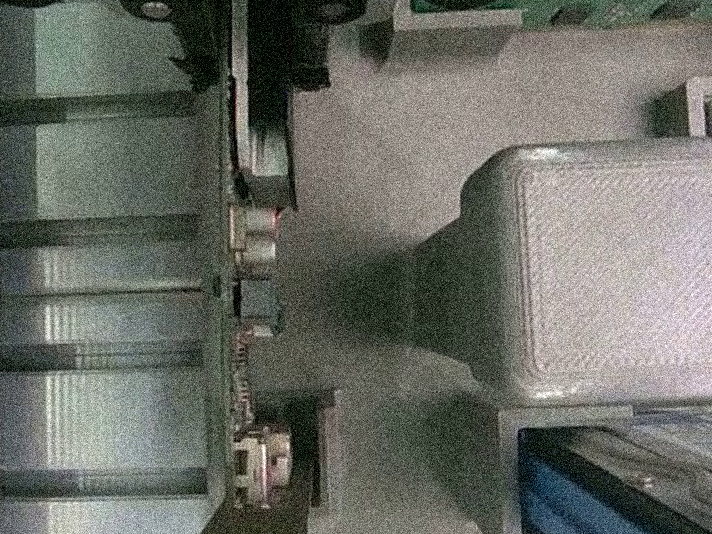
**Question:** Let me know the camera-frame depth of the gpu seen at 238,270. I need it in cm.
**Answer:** 14.6

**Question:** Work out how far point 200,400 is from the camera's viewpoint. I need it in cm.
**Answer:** 21.8

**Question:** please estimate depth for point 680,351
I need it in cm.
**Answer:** 7.8

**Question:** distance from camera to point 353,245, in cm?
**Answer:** 22.0

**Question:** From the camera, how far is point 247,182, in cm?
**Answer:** 14.5

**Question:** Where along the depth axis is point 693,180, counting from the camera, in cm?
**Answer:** 7.9

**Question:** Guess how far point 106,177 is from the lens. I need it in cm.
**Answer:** 22.1

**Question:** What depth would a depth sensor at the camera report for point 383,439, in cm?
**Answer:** 21.6

